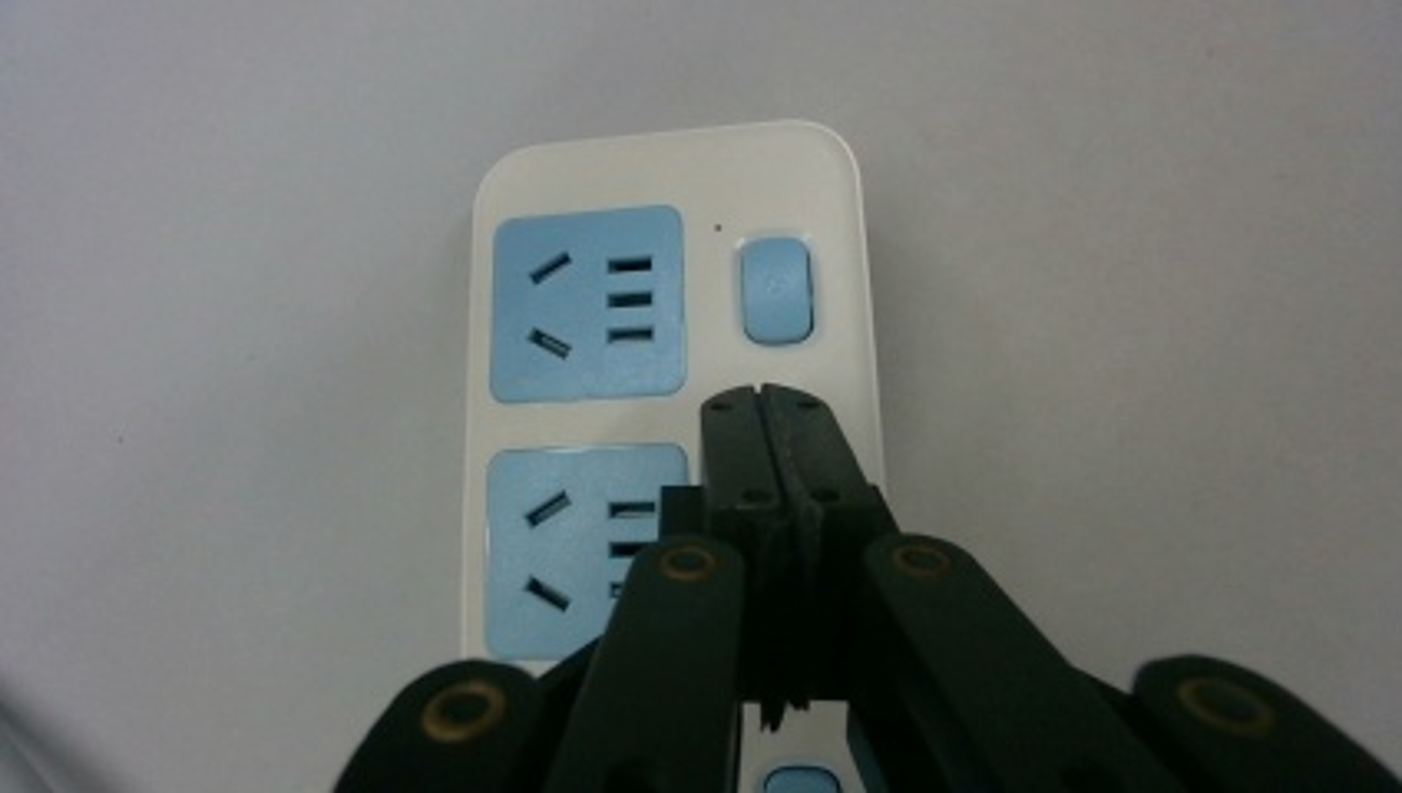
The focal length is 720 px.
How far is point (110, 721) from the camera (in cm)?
15.5
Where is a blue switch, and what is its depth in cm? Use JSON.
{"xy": [775, 275], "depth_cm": 12.4}
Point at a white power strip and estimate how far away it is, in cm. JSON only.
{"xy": [669, 246], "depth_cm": 12.8}
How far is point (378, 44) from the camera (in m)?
0.18
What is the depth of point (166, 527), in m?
0.16
